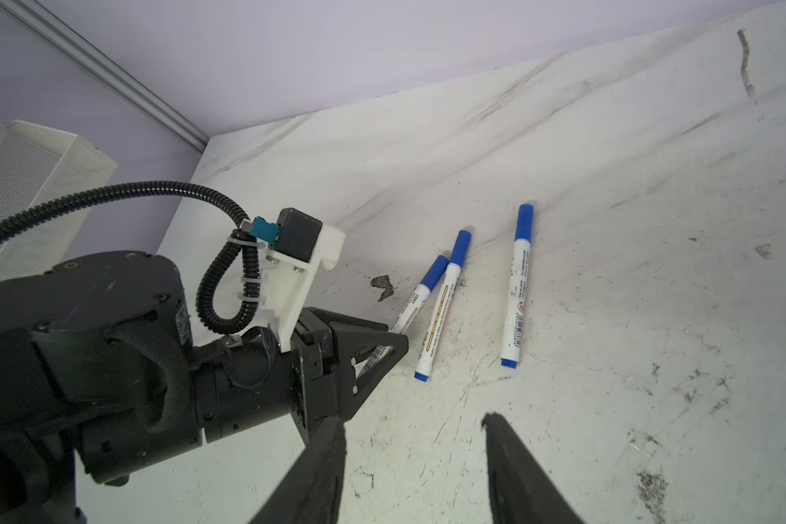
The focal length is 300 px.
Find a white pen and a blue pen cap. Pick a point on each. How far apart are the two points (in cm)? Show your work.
White pen: at (459, 253), depth ≈ 29.4 cm
Blue pen cap: at (525, 212), depth ≈ 28.0 cm
Offset in the image plane ≈ 6.9 cm
Depth offset = 29.4 - 28.0 = 1.4 cm
Straight-line distance = √(offset in the image plane² + depth offset²) = √(6.9² + 1.4²) = 7.0 cm
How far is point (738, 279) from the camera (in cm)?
20.9
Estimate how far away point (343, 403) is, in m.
0.218
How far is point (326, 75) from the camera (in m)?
0.450
